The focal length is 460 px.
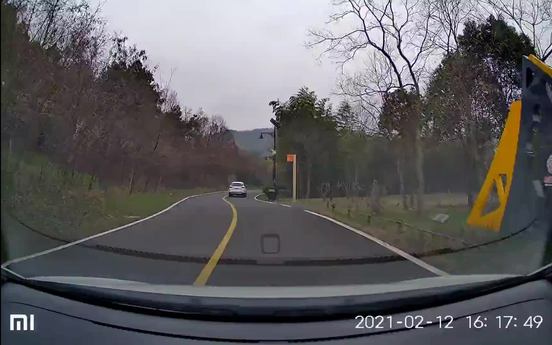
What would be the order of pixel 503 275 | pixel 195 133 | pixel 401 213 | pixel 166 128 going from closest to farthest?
1. pixel 503 275
2. pixel 401 213
3. pixel 166 128
4. pixel 195 133

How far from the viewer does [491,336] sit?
350 centimetres

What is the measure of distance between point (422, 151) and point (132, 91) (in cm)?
1444

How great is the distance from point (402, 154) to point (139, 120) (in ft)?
47.1

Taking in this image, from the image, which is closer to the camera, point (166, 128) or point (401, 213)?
point (401, 213)

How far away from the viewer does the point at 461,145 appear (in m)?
16.1

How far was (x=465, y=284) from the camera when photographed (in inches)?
160

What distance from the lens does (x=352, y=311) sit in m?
3.53

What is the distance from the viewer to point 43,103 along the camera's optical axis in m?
12.3

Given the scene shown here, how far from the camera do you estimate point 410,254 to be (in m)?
8.01

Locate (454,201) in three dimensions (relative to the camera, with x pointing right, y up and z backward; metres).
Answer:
(6.05, -0.99, -15.55)

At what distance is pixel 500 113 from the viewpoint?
13.7 m

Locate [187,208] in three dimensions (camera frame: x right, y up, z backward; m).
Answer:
(-4.19, -1.69, -21.81)

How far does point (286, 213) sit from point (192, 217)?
3.95 metres

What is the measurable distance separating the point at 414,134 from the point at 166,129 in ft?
66.7

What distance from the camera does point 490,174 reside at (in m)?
10.4

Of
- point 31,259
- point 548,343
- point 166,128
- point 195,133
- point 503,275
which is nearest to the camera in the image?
point 548,343

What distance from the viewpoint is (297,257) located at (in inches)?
288

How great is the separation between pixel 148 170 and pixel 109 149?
41.7ft

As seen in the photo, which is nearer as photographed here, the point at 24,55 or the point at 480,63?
the point at 24,55

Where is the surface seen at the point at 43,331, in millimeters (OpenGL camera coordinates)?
(-1766, -1205, -3484)

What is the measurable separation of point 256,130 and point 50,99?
663cm

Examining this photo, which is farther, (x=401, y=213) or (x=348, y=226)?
(x=401, y=213)
